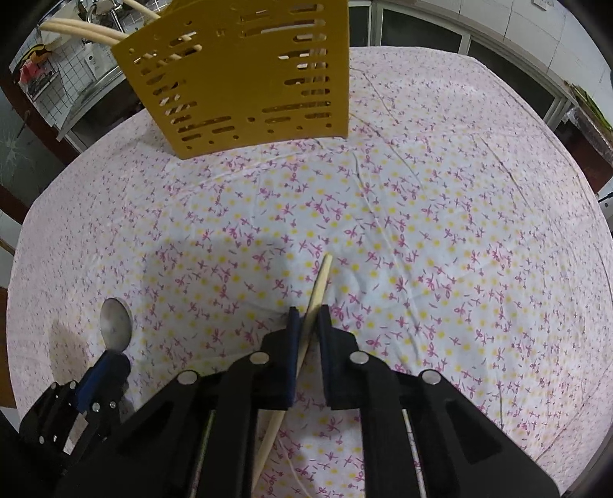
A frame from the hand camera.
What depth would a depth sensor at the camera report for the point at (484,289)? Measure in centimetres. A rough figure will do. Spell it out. Twelve centimetres
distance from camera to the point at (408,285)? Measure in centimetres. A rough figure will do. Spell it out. Twelve centimetres
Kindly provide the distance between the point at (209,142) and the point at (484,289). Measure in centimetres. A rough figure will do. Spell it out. Twenty-three centimetres
